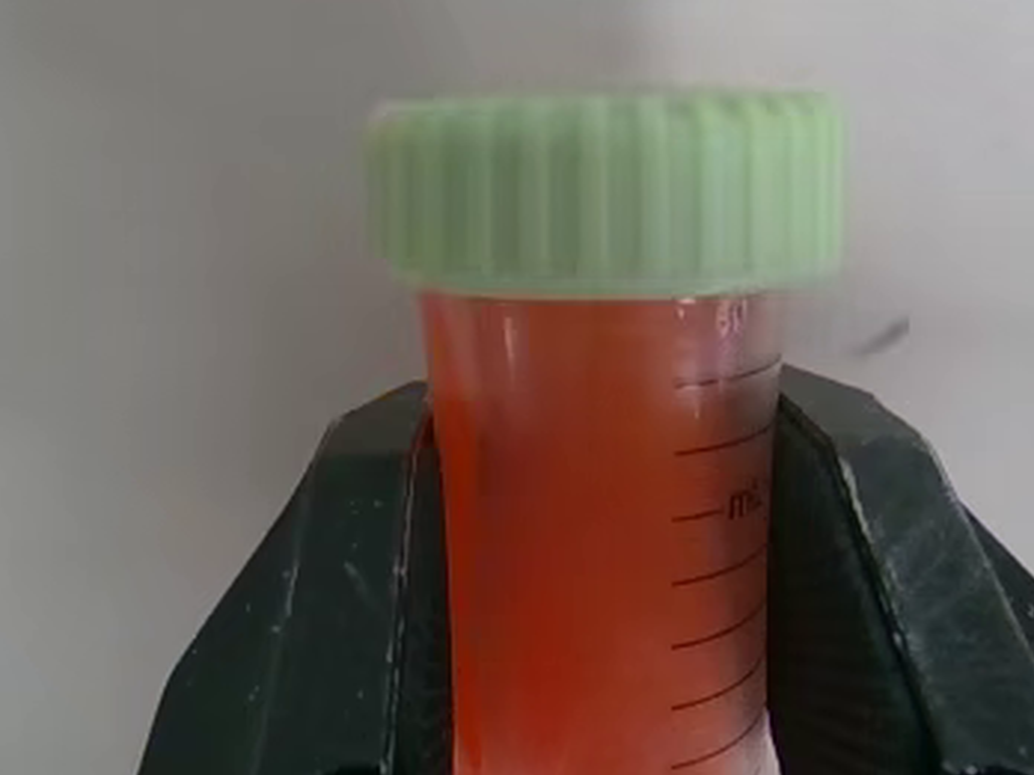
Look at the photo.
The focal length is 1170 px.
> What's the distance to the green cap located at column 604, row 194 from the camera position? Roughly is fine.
The range from the camera to the green cap located at column 604, row 194 is 7cm.
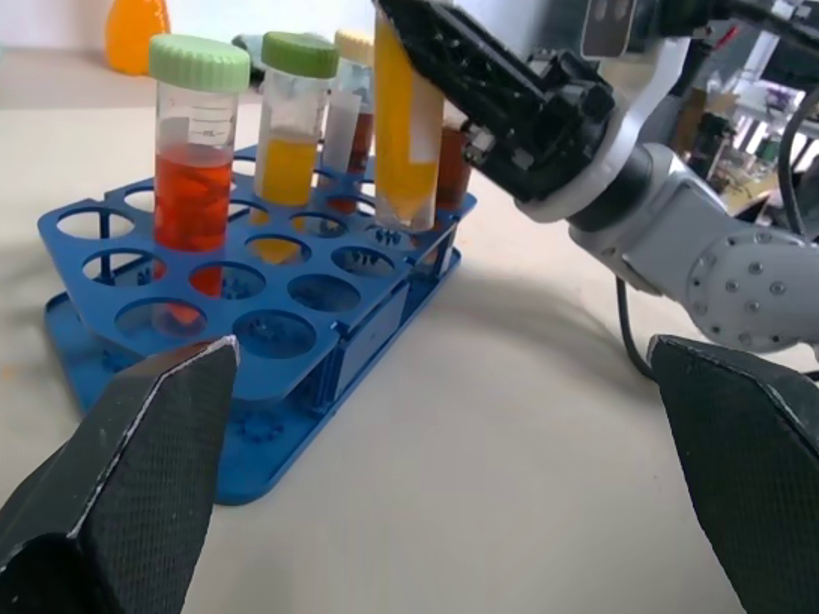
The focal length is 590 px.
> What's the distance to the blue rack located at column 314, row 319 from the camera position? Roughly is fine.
The range from the camera to the blue rack located at column 314, row 319 is 20cm.
